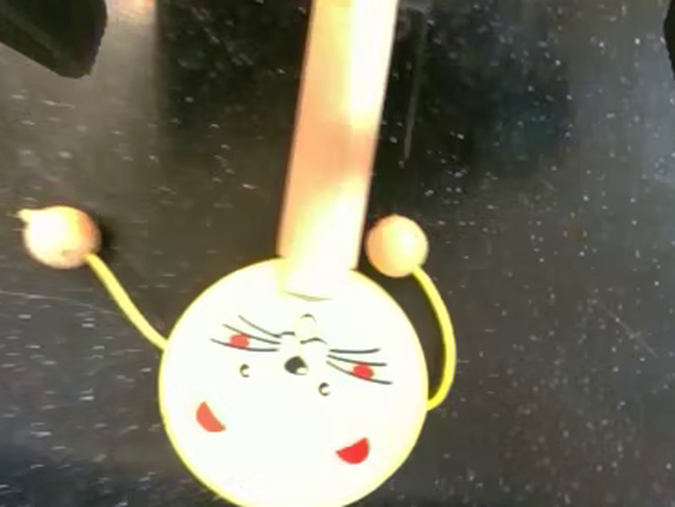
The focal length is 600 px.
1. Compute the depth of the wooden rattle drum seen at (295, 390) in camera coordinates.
Somewhere near 4.1 inches.
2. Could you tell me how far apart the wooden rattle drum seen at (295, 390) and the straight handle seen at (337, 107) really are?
It's about 1.9 inches.
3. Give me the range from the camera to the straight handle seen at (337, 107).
4.0 inches, roughly.
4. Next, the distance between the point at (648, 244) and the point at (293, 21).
It comes to 3.4 inches.
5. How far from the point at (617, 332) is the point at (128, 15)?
Around 4.7 inches, point to point.
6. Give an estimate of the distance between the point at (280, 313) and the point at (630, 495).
Just about 3.3 inches.
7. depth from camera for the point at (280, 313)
4.2 inches from the camera.
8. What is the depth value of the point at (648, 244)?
It's about 4.7 inches away.
